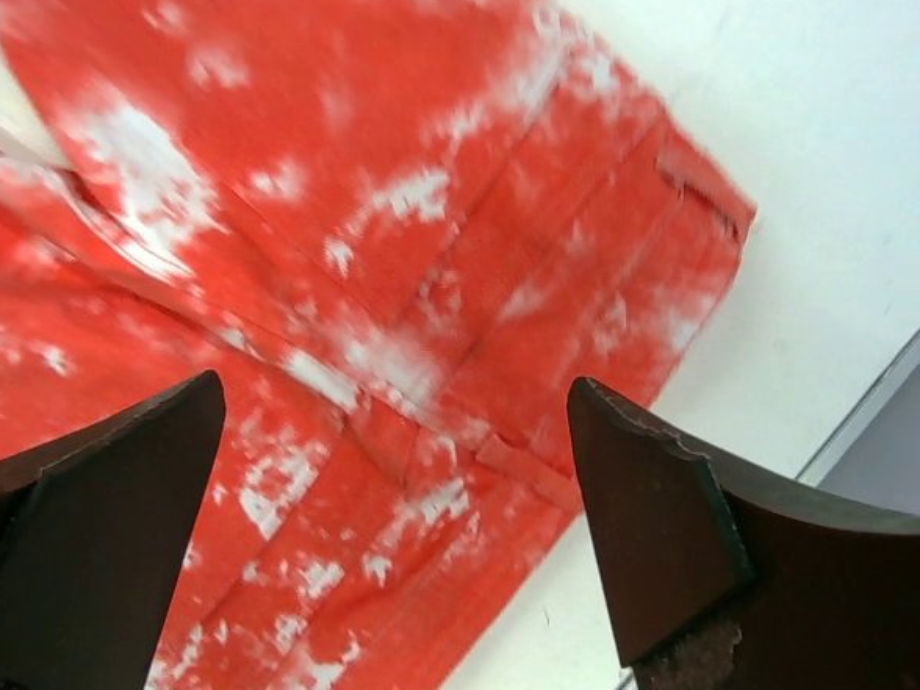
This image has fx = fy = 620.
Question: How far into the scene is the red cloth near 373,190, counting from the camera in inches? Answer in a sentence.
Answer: The distance from the camera to the red cloth near 373,190 is 11.6 inches.

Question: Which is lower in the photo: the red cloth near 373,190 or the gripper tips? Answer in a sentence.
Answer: The gripper tips are lower in the photo.

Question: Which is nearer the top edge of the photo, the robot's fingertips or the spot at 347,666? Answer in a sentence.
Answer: The robot's fingertips are nearer the top of the photo than the spot at 347,666.

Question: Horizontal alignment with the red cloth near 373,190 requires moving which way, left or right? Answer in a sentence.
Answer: With the gripper as reference, the red cloth near 373,190 sits to the left.

